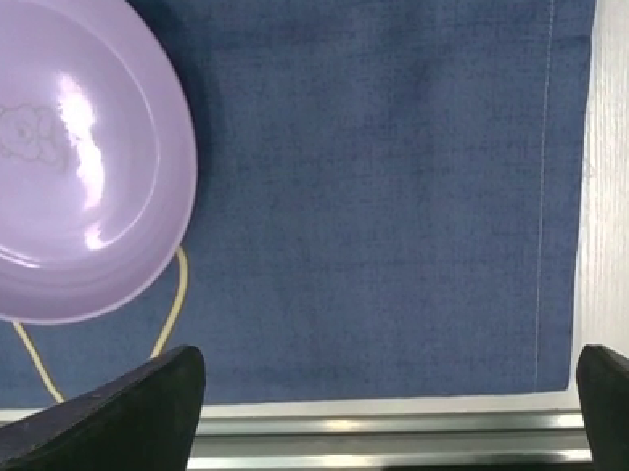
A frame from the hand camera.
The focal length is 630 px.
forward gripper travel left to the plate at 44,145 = 0.186m
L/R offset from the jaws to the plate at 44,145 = 0.189m left
